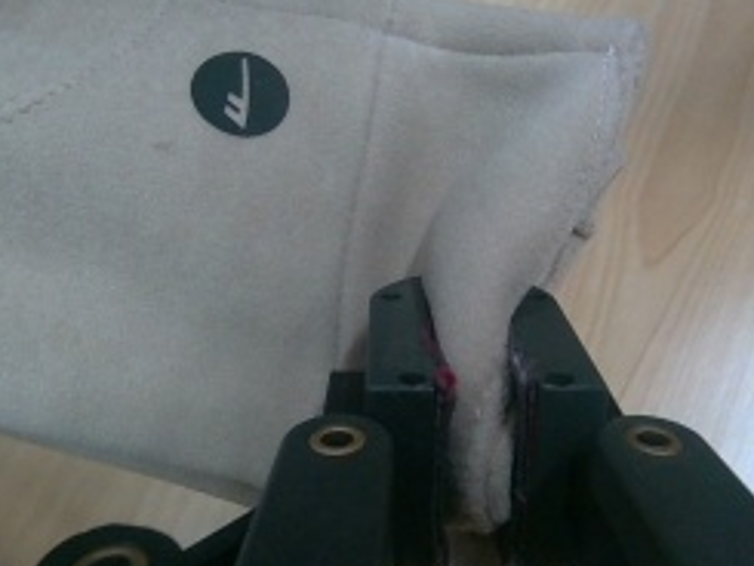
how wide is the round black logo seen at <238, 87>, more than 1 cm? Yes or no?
Yes
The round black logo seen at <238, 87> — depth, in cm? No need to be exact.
15
